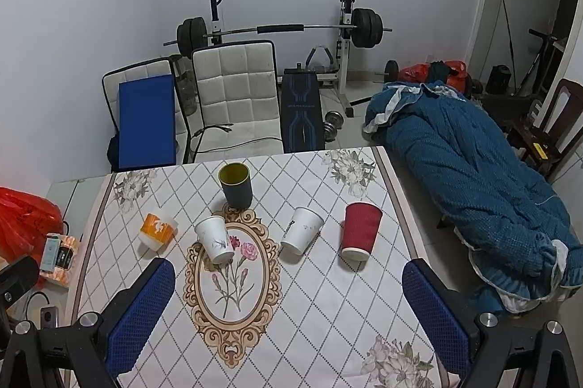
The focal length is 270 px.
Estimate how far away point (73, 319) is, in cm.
45.7
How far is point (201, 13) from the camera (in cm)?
187.2
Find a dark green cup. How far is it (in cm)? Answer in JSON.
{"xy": [234, 177], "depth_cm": 65.3}
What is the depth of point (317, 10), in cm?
198.8
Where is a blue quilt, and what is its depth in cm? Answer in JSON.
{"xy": [501, 205], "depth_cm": 98.1}
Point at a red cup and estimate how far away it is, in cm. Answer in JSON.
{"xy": [362, 217], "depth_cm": 57.0}
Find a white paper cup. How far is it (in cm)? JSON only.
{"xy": [306, 224], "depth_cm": 57.9}
